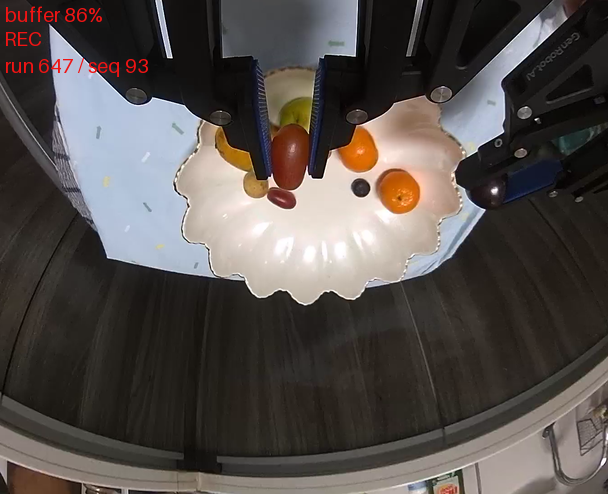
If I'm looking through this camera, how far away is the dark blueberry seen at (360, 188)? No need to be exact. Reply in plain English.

Approximately 296 mm.

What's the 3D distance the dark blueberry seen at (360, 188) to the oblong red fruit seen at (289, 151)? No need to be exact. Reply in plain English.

About 204 mm.

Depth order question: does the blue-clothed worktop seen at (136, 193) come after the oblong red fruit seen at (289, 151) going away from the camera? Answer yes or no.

yes

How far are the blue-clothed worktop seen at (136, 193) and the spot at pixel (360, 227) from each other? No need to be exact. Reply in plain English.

Just about 277 mm.

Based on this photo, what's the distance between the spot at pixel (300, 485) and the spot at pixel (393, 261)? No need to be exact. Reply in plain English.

The distance is about 361 mm.

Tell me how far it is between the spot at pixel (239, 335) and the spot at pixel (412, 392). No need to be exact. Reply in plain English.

Around 357 mm.

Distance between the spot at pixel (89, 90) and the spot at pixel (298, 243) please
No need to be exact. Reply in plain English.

Somewhere around 303 mm.

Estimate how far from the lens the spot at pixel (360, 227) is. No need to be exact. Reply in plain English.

The depth is 345 mm.

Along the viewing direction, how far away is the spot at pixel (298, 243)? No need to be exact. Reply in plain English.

Roughly 349 mm from the viewpoint.

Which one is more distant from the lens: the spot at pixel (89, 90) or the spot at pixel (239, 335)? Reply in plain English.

It's the spot at pixel (239, 335).

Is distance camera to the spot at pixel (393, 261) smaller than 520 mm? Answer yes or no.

yes

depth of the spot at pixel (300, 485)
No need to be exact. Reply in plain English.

Somewhere near 309 mm.

